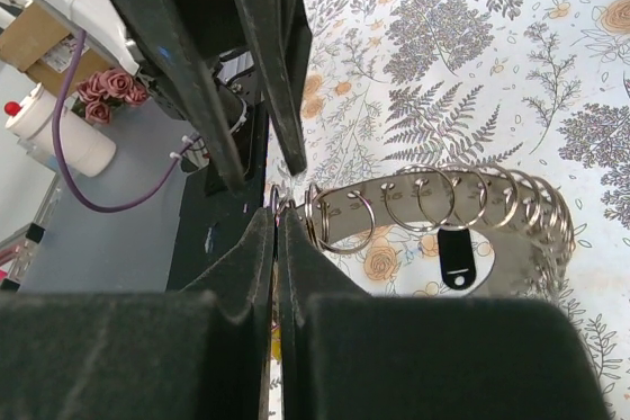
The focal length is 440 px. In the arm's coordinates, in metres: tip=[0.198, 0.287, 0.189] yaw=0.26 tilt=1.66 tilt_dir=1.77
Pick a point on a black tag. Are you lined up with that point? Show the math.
Black tag: at (455, 243)
Spot straight below the gripper: (459, 375)
Offset right in the image: about 0.022 m
Offset up in the image: about 0.077 m
Image right, in the arm's axes = (cos(yaw), sin(yaw)) = (cos(0.26), sin(0.26)) = (0.966, 0.257)
Image up, in the arm's axes = (-sin(yaw), cos(yaw)) = (-0.257, 0.966)
Move = offset right * image right + offset up * image up = 0.022 * (0.966, 0.257) + 0.077 * (-0.257, 0.966) = (0.001, 0.080) m
New position = tip + move = (0.198, 0.287) + (0.001, 0.080) = (0.199, 0.367) m
Distance to move = sqrt(0.001^2 + 0.080^2) = 0.080 m
Lined up (within 0.02 m)? 0.080 >= 0.02, so no
